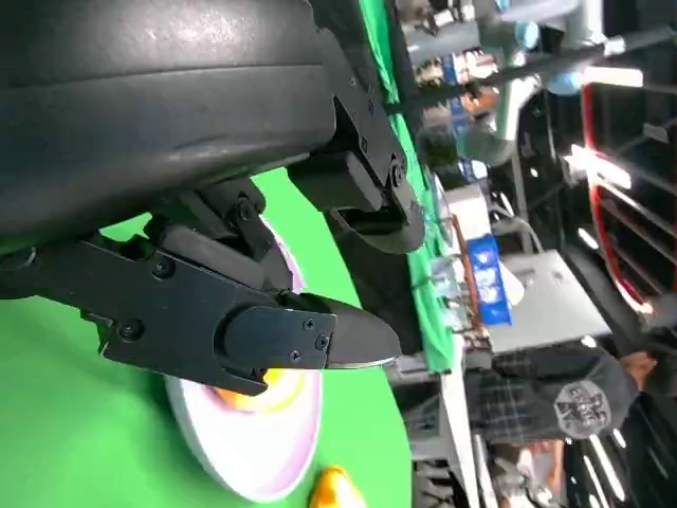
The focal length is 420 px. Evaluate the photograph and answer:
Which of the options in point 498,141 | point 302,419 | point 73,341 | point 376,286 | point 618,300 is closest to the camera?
point 73,341

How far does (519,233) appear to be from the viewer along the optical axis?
5.698 meters

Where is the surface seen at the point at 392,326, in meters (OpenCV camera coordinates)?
(0.122, 0.178, 1.042)

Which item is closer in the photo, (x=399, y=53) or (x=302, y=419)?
(x=302, y=419)

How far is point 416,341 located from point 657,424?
4920 millimetres

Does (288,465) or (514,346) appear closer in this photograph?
(288,465)

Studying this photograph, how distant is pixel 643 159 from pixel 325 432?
5952 mm

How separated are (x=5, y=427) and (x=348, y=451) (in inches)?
14.60

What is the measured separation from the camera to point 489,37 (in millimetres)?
1353

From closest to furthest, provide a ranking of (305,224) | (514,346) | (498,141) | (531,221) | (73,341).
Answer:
(73,341), (305,224), (514,346), (498,141), (531,221)

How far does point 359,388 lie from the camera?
1.784 ft

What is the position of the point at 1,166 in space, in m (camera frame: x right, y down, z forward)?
(-0.041, -0.011, 0.049)

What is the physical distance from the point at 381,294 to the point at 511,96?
2.968 ft

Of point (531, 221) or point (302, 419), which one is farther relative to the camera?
point (531, 221)

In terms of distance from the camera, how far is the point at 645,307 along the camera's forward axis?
16.013 ft

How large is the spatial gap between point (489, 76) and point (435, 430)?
1.021 m

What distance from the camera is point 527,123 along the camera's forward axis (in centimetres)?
563.2

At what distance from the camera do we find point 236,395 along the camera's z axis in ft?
0.818

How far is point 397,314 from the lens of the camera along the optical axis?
1.027 meters

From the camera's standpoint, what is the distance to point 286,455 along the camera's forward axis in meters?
0.308

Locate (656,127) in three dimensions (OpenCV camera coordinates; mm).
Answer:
(3495, -1440, 4610)

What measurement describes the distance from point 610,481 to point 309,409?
5.665 meters

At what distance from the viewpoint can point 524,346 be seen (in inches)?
51.78
